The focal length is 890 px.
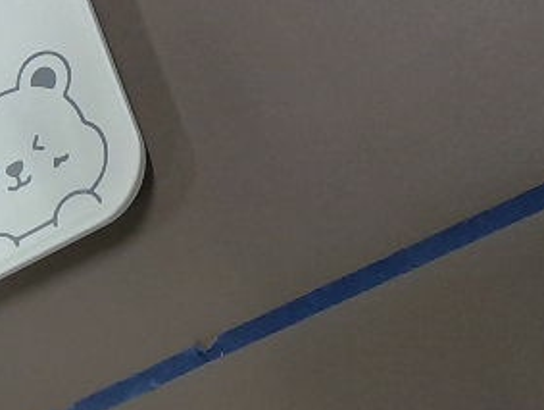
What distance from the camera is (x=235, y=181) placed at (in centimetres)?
41.4

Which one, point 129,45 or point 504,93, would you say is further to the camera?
point 129,45

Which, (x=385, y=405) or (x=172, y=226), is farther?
(x=172, y=226)

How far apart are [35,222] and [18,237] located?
12mm

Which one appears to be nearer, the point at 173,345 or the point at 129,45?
the point at 173,345

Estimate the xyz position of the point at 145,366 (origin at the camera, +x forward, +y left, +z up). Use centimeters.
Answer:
(41.5, 5.9, -7.5)

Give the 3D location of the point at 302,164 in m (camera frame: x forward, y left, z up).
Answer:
(0.405, -0.014, 0.018)

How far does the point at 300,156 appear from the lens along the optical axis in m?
0.41

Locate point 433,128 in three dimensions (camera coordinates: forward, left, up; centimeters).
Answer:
(38.8, -7.0, 3.4)

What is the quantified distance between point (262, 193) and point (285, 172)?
0.048 feet

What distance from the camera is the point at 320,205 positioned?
0.40 metres

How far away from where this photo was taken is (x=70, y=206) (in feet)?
1.43

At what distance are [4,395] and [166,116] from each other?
0.16 metres

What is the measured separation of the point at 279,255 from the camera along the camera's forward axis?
402 mm

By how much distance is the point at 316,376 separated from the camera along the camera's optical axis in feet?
1.27

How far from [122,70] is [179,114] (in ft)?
0.13

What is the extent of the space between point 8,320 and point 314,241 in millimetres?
161

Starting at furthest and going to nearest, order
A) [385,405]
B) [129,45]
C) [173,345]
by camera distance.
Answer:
[129,45] > [173,345] > [385,405]

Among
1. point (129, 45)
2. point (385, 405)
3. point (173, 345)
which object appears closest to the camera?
point (385, 405)

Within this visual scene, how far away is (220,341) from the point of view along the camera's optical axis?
40.5 centimetres

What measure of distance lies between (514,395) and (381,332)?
0.06 meters

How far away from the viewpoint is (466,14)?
0.39 meters

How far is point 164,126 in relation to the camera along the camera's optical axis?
1.411 feet
